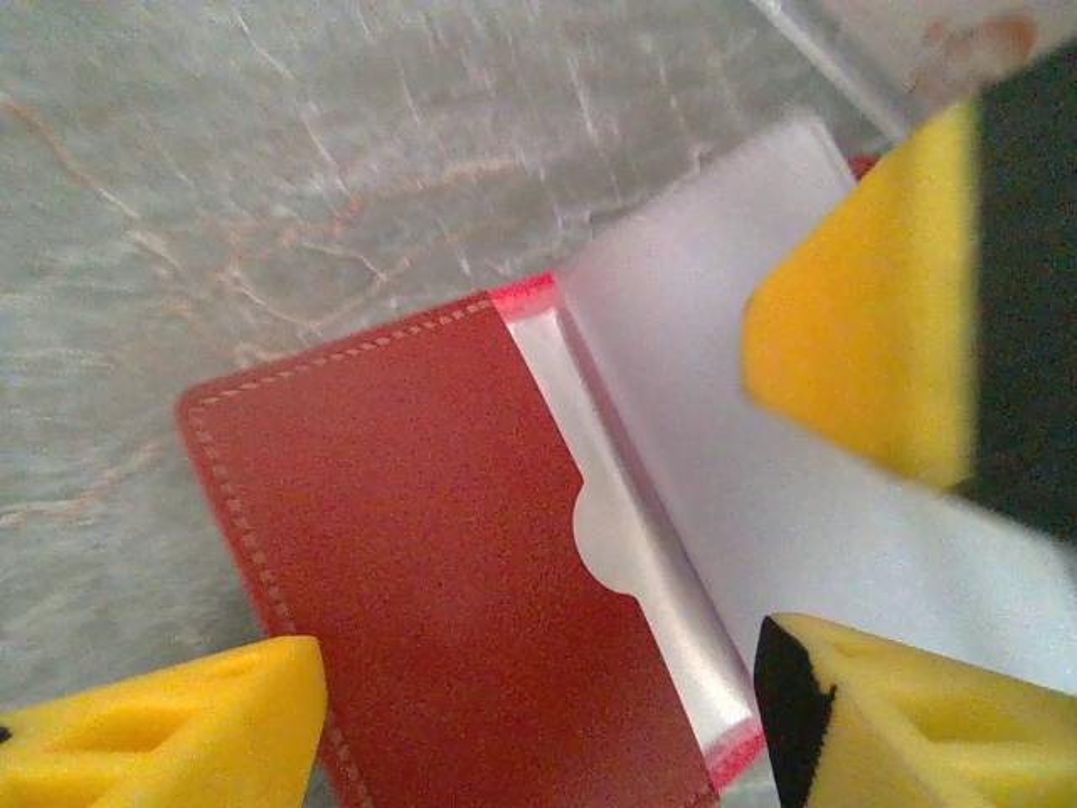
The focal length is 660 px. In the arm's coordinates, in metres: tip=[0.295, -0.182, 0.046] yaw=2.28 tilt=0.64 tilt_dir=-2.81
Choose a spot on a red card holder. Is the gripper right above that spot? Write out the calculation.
Red card holder: pixel (387, 470)
Where the gripper would land: (511, 627)
Error right in the image ≈ -0.021 m
Error up in the image ≈ 0.026 m
Image right, in the arm's axes = (cos(yaw), sin(yaw)) = (cos(2.28), sin(2.28)) = (-0.651, 0.759)
Image up, in the arm's axes = (-sin(yaw), cos(yaw)) = (-0.759, -0.651)
Move = error right × image right + error up × image up = -0.021 × (-0.651, 0.759) + 0.026 × (-0.759, -0.651) = (-0.006, -0.033) m
Goal = tip + move = (0.295, -0.182) + (-0.006, -0.033) = (0.289, -0.215) m
Length of the move = √((-0.006)² + (-0.033)²) = 0.034 m
Lined up (within 0.02 m)? 0.034 ≥ 0.02, so no
